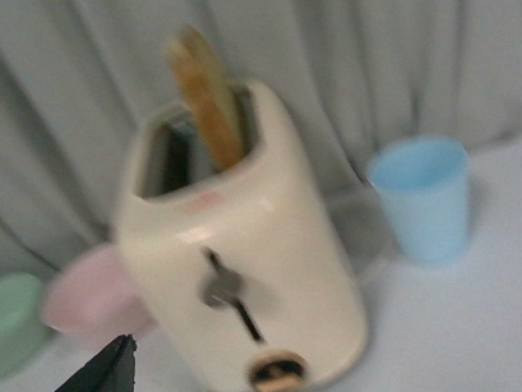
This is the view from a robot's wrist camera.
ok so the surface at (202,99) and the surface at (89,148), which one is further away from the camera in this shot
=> The surface at (89,148)
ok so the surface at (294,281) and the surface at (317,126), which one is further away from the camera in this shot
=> The surface at (317,126)
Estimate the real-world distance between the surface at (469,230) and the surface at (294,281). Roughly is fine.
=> Roughly 24 centimetres
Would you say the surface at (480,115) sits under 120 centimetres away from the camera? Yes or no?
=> Yes
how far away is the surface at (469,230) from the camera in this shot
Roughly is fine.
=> Roughly 47 centimetres
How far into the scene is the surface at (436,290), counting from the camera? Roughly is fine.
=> Roughly 42 centimetres
